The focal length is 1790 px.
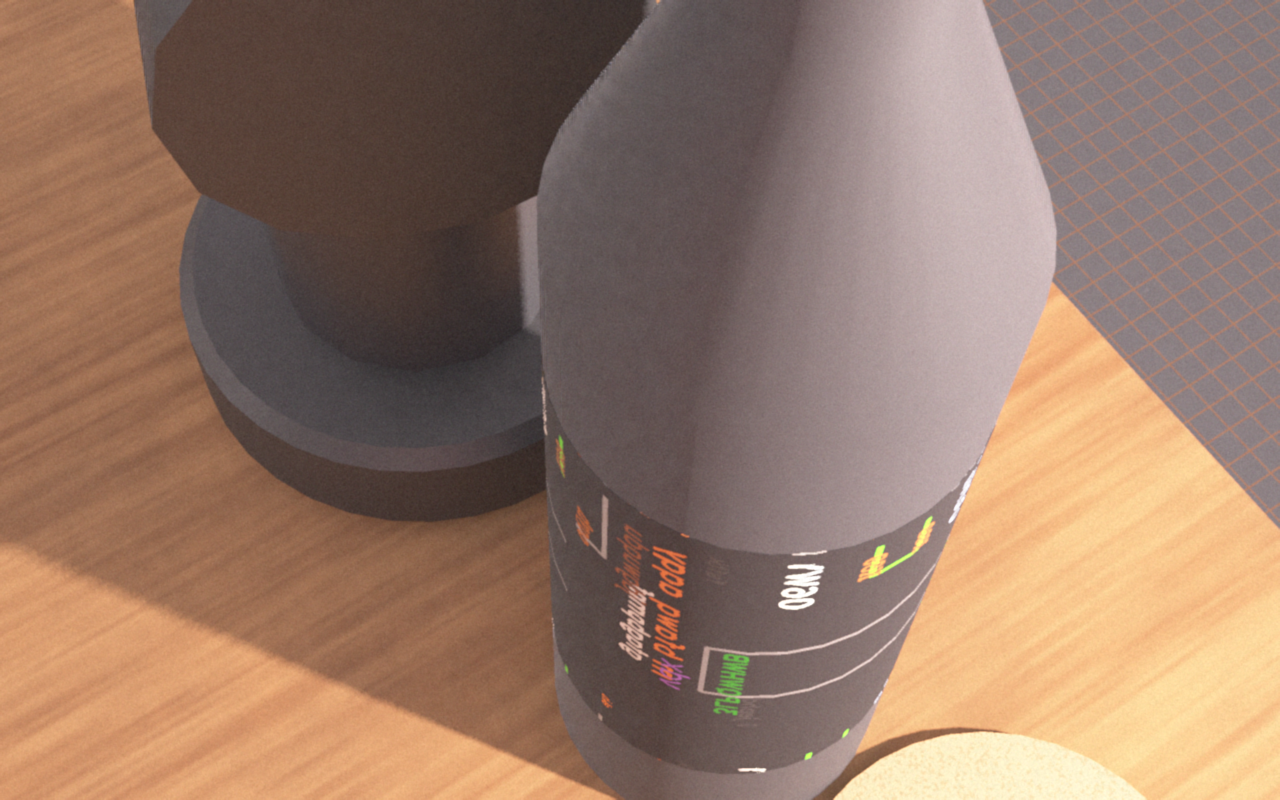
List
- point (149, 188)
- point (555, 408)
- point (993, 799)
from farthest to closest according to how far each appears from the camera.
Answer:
point (149, 188)
point (993, 799)
point (555, 408)

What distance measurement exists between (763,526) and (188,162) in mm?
123

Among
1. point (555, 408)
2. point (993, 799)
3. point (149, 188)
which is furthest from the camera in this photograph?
point (149, 188)

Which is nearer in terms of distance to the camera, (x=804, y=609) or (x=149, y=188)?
(x=804, y=609)

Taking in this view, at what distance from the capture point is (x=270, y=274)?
1.422 ft

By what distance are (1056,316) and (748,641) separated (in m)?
0.202

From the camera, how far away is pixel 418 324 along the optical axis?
1.325 feet

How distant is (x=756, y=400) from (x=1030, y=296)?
0.043 m

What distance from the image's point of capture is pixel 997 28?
1690mm

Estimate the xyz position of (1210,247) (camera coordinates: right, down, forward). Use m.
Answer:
(0.500, -0.134, 1.574)

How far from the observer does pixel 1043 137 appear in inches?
64.11

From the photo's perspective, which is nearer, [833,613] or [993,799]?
[833,613]

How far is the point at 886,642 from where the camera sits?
1.095ft

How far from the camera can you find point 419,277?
38.8cm

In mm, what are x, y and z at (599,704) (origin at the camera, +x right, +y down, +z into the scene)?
(-8, 63, 369)

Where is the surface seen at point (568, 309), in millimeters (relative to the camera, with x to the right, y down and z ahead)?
(-10, -13, 251)

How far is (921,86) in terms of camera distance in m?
0.214

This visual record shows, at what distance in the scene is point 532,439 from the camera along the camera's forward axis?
0.417m

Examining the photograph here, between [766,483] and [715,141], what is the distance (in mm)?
56

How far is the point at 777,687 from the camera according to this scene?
0.327 m

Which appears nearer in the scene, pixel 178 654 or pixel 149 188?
pixel 178 654

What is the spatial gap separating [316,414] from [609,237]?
7.48 inches

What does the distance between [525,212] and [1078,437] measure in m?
0.161
